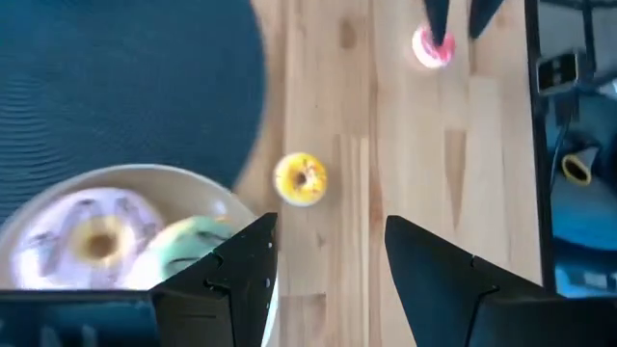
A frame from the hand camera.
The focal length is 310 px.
the cream-frosted donut at (89, 234) relative offset (hand frame) (centimetres; positive means right and down and forward) = (-16.6, 5.7, 9.4)
estimated depth of the green-frosted donut at (189, 247) (centimetres) = 22.1
the green-frosted donut at (189, 247) lateral displacement from the fingertips (centimetres; use signs: + is right) = -9.7
Up or down in image to aim the jaws at the green-frosted donut at (189, 247) = down
